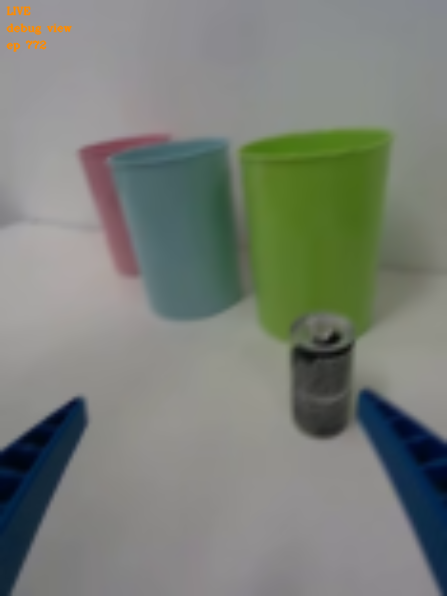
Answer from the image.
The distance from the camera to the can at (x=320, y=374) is 28.8 centimeters.
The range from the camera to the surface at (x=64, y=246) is 87.3 centimeters.
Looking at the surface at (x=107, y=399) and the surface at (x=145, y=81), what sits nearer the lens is the surface at (x=107, y=399).
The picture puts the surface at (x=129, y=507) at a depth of 29.1 centimeters.
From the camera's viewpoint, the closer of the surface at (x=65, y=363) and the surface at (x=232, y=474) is the surface at (x=232, y=474).
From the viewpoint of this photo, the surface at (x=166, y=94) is 64.9 centimeters away.
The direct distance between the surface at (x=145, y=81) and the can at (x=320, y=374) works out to 62.5 centimeters.
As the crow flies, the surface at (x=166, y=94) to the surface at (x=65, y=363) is 49.5 centimeters.
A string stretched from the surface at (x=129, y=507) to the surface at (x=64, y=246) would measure 71.8 centimeters.
